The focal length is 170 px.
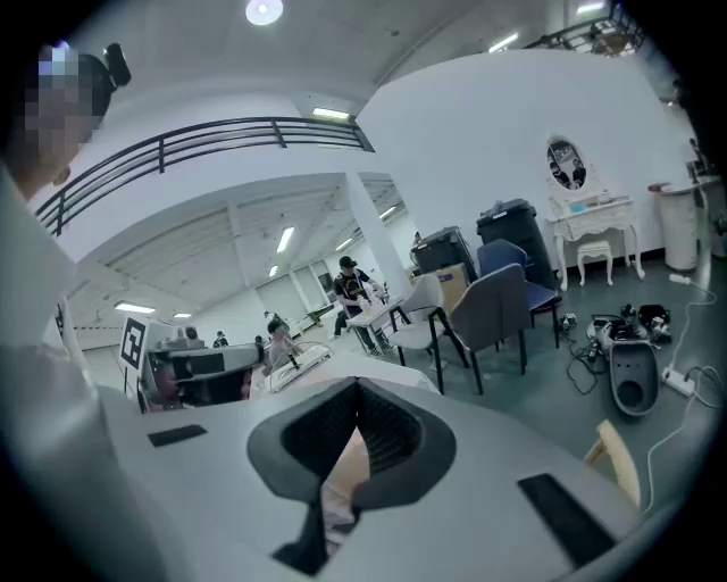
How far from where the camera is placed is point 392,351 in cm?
209.3

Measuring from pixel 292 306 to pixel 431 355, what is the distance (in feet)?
14.427

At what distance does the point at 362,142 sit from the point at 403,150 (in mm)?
895

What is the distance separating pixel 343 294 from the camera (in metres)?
2.471

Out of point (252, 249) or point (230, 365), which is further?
point (252, 249)

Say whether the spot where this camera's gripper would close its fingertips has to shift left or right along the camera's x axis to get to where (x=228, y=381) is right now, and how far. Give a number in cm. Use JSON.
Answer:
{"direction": "left", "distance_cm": 14.1}

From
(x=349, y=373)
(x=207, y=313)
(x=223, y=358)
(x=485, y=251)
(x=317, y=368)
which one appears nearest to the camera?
(x=223, y=358)

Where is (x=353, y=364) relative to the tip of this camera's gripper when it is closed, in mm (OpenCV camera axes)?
(-10, 289, 714)

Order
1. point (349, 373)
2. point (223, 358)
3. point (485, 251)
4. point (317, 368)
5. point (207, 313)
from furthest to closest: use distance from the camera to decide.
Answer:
point (207, 313) > point (485, 251) > point (317, 368) > point (349, 373) > point (223, 358)

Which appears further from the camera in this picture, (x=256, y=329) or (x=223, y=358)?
(x=256, y=329)

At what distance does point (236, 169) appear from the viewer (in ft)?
4.343

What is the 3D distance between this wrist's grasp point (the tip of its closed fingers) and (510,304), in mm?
906

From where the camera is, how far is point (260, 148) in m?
1.488

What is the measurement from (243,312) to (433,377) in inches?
207.29

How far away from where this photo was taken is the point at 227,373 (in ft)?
0.494

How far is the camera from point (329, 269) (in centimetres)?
516.6

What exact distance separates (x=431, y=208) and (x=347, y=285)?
169.0 cm

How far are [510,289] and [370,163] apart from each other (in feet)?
8.916

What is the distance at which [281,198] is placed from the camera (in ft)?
7.501

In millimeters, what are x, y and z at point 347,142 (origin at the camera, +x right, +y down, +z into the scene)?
(-176, -2614, 2359)

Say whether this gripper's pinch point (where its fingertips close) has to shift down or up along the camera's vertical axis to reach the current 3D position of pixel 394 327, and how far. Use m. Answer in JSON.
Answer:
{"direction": "down", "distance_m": 0.230}

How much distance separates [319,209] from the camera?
3293 millimetres

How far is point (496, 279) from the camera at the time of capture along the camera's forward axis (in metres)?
0.612

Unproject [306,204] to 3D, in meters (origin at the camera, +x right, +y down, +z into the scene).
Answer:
(-0.926, -1.657, 2.823)

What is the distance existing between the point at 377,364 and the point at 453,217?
2.293m

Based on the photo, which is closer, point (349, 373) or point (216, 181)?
point (349, 373)

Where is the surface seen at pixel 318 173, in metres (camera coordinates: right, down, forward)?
(-0.472, -1.493, 1.812)
